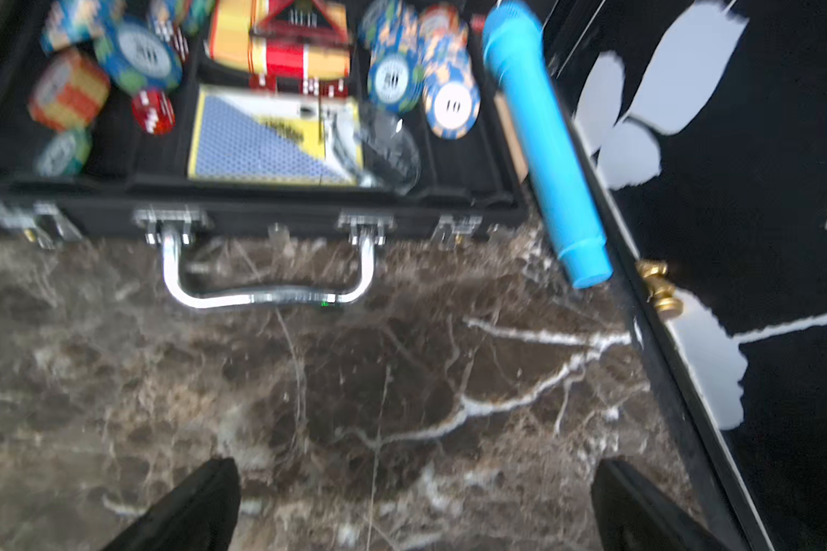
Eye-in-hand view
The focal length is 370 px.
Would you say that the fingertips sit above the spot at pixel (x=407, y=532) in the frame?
Yep.
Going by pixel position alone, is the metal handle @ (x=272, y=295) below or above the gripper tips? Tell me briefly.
The metal handle @ (x=272, y=295) appears above the gripper tips in the shot.
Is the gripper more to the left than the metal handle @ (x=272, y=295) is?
nope
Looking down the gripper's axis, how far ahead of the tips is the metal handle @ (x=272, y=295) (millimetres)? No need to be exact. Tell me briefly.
About 107 mm.
